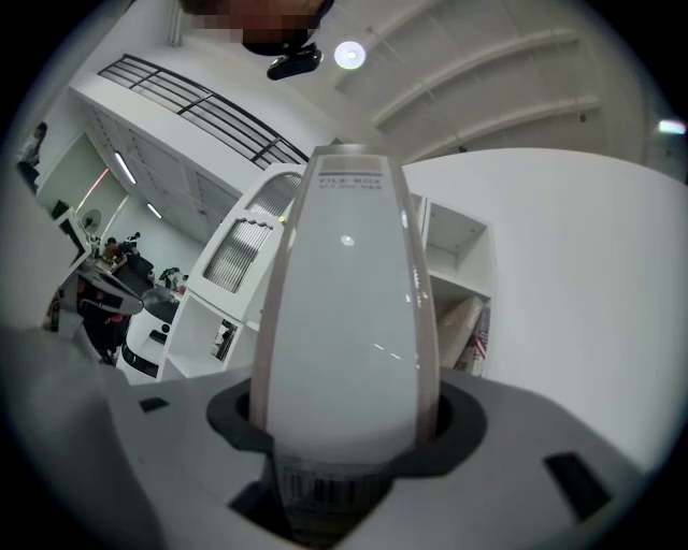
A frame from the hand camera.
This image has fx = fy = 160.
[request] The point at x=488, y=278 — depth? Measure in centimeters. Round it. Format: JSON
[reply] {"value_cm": 45}
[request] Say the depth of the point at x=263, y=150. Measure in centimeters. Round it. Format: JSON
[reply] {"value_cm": 188}
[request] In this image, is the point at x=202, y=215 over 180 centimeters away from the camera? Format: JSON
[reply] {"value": true}
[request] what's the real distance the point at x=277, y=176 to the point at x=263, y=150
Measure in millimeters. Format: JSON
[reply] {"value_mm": 2117}
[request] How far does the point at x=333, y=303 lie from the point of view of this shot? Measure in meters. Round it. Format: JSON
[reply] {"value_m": 0.07}
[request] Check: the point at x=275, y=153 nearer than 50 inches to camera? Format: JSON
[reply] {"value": false}
